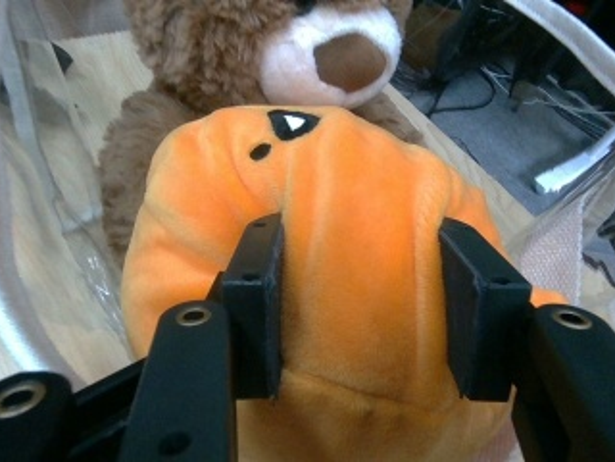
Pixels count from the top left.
Along the viewing axis, pixel <139, 191> lies beyond pixel <177, 378> by 124 mm.
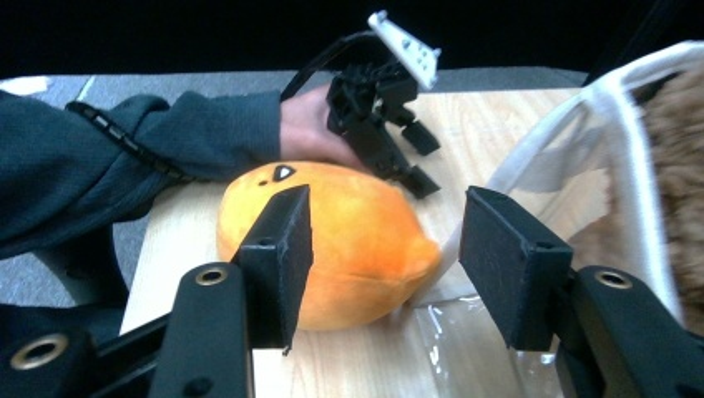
Along the viewing axis, pixel <123, 82> lies beyond pixel <377, 204> by 1253 mm.
